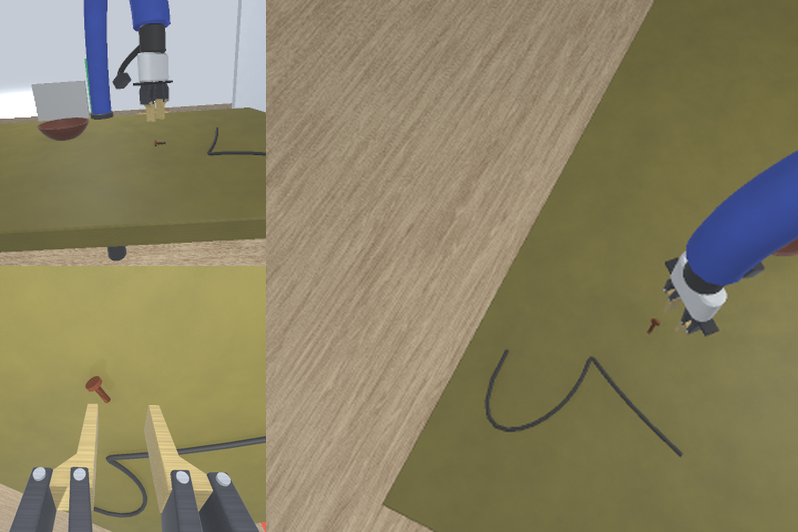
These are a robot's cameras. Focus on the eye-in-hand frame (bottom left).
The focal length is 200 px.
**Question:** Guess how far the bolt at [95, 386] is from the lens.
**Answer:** Roughly 15.2 cm

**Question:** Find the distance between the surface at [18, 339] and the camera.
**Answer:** Roughly 13.2 cm

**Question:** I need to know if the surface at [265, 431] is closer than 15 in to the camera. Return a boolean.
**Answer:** True

